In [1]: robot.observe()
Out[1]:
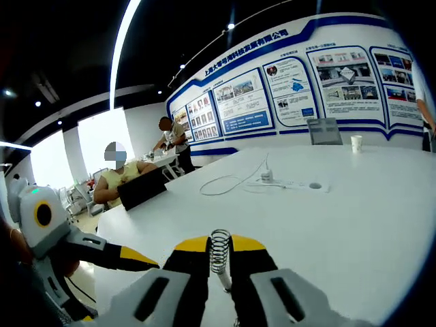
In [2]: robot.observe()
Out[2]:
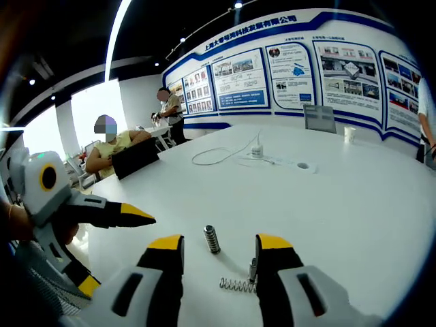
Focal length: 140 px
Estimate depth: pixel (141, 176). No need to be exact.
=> About 0.5m.
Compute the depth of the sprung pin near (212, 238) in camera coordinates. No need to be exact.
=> About 0.2m.
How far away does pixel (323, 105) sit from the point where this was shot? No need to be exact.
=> About 1.5m.
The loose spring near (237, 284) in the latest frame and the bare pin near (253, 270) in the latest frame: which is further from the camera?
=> The loose spring.
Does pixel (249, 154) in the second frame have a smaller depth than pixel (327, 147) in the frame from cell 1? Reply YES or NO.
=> YES.
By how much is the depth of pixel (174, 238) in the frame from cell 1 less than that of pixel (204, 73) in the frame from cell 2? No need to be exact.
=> 2.4m.
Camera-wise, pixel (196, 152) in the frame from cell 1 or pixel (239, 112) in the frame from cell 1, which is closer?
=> Pixel (239, 112) in the frame from cell 1.
